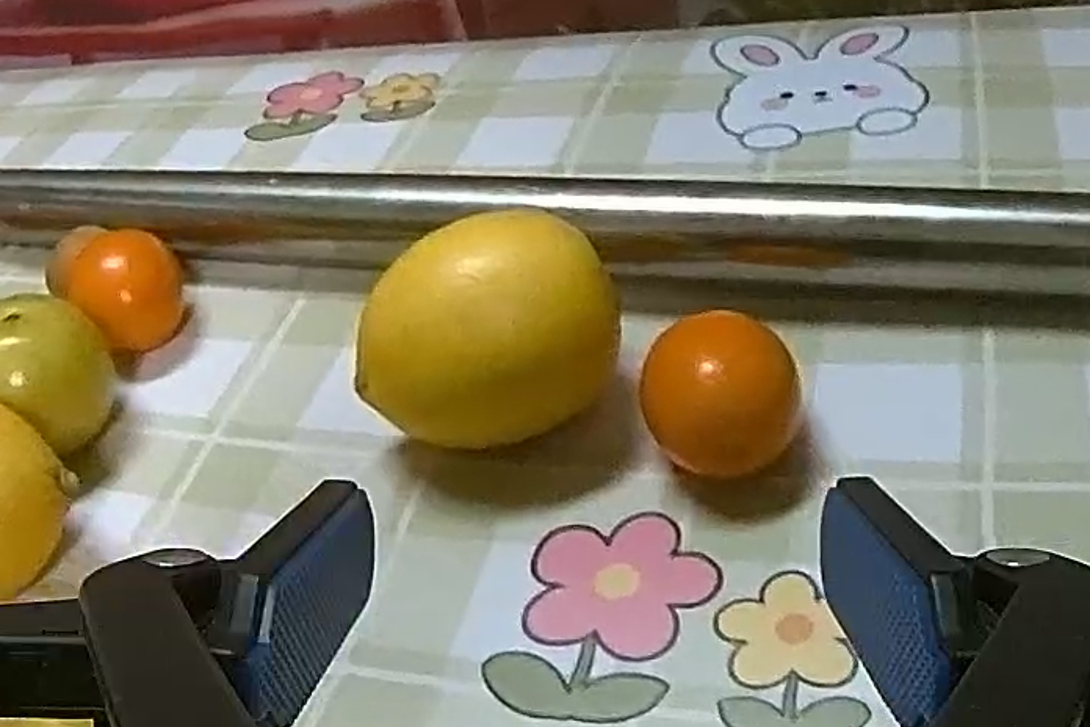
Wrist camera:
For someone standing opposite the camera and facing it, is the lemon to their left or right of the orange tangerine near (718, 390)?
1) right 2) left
1
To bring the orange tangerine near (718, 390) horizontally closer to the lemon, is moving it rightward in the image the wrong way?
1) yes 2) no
1
